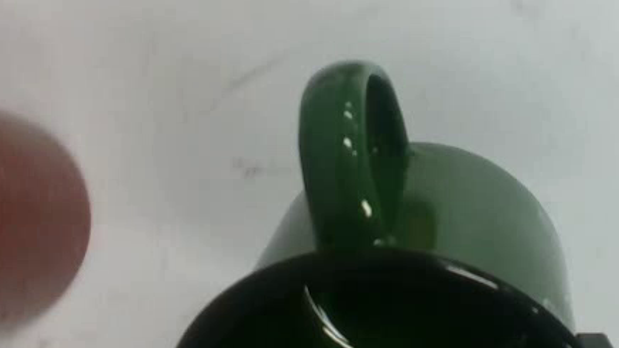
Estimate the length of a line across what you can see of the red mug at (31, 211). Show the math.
True size ≈ 7.7 cm
Edge pixels: (31, 124), (31, 321)
Apparent size = 321 - 124 = 197 px
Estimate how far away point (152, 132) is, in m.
0.345
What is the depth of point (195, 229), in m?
0.343
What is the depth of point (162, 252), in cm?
34.3
